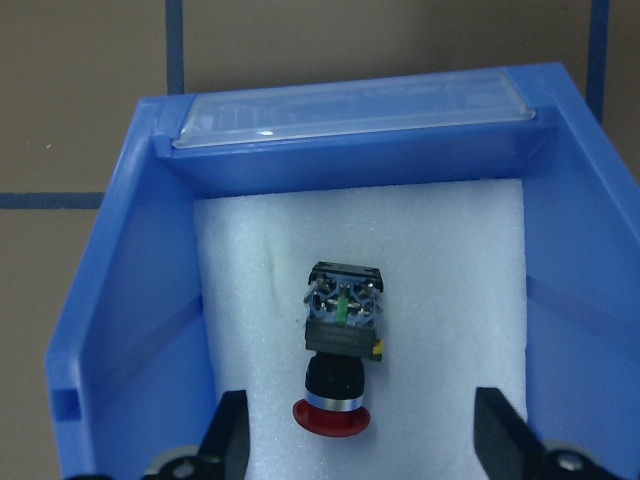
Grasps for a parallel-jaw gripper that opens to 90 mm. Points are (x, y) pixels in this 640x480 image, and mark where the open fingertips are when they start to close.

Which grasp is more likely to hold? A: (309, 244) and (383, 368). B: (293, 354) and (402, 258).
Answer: B

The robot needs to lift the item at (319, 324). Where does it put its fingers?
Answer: [[284, 303], [398, 309]]

